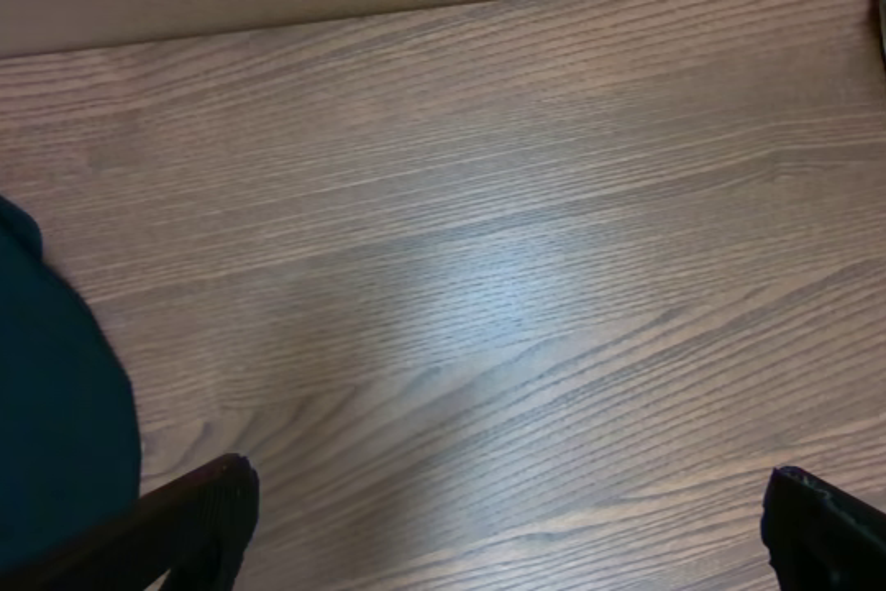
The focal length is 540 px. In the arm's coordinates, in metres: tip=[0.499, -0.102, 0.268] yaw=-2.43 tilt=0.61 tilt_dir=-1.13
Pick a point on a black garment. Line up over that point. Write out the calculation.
Black garment: pixel (61, 412)
Going straight down, the gripper lands at: (439, 397)
Error right in the picture ≈ -0.224 m
Error up in the picture ≈ -0.009 m
Picture right, in the arm's axes = (cos(yaw), sin(yaw)) = (cos(-2.43), sin(-2.43)) = (-0.757, -0.653)
Picture up, in the arm's axes = (-sin(yaw), cos(yaw)) = (0.653, -0.757)
Move = error right × picture right + error up × picture up = -0.224 × (-0.757, -0.653) + (-0.009) × (0.653, -0.757) = (0.164, 0.153) m
Goal = tip + move = (0.499, -0.102) + (0.164, 0.153) = (0.663, 0.051) m
Length of the move = √(0.164² + 0.153²) = 0.224 m
Lined up to begin with (within 0.02 m)? 0.224 ≥ 0.02, so no
